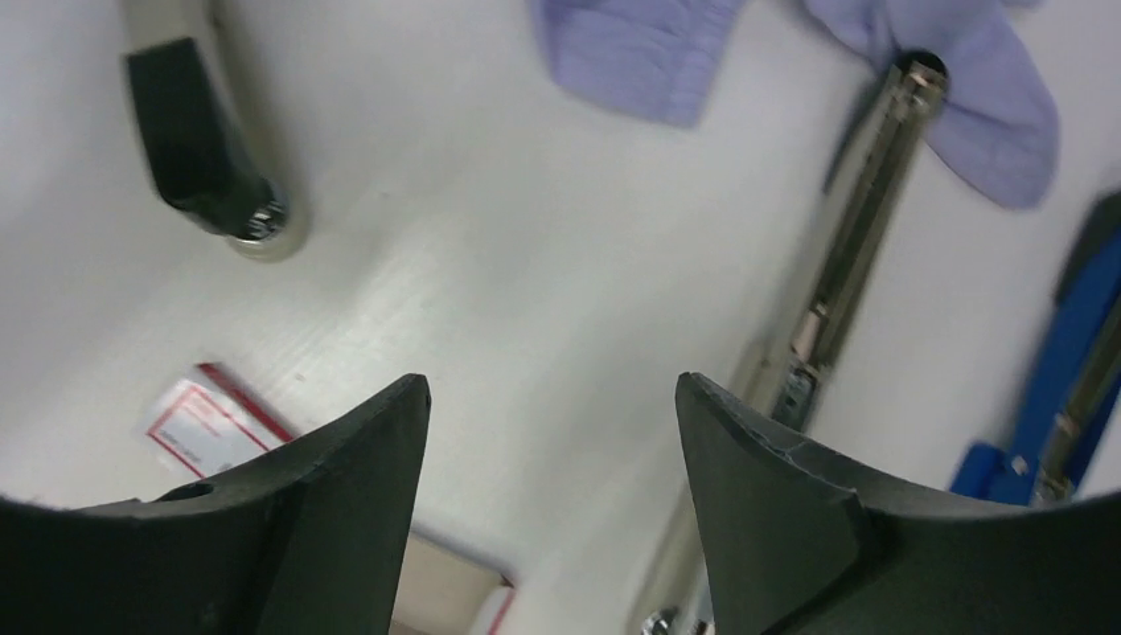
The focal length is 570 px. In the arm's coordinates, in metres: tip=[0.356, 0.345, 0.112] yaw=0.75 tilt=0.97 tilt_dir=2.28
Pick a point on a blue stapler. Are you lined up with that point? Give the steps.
Blue stapler: at (1025, 475)
Spot straight below the gripper: (540, 377)
Offset right in the image ≈ 0.197 m
Offset up in the image ≈ -0.039 m
Image right, in the arm's axes = (cos(yaw), sin(yaw)) = (cos(0.75), sin(0.75)) = (0.732, 0.682)
Image up, in the arm's axes = (-sin(yaw), cos(yaw)) = (-0.682, 0.732)
Move = offset right * image right + offset up * image up = 0.197 * (0.732, 0.682) + (-0.039) * (-0.682, 0.732) = (0.171, 0.106) m
New position = tip + move = (0.356, 0.345) + (0.171, 0.106) = (0.527, 0.451) m
Length of the move = sqrt(0.171^2 + 0.106^2) = 0.201 m
Lined up (within 0.02 m)? 0.201 >= 0.02, so no
